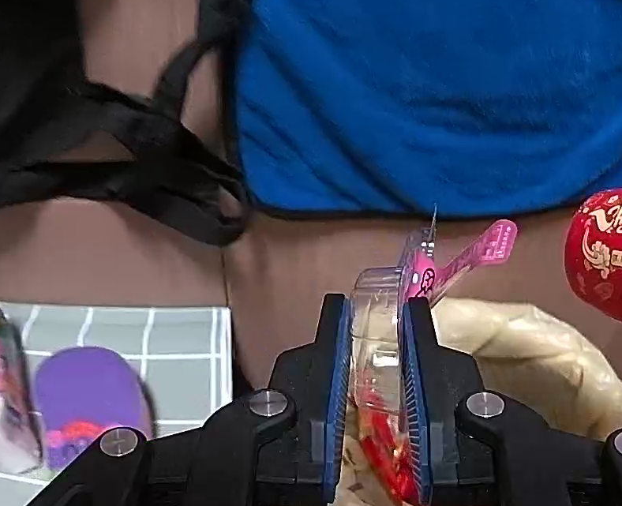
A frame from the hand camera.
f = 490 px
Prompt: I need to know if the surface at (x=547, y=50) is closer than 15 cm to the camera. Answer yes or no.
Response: no

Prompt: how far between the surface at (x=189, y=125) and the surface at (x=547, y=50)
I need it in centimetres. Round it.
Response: around 22 cm

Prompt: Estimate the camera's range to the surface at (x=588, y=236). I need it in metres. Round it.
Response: around 0.16 m

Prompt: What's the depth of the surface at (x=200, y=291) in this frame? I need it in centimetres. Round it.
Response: around 35 cm

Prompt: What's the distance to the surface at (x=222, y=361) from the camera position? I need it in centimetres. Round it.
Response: around 32 cm

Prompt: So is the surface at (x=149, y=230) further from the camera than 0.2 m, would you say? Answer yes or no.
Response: yes

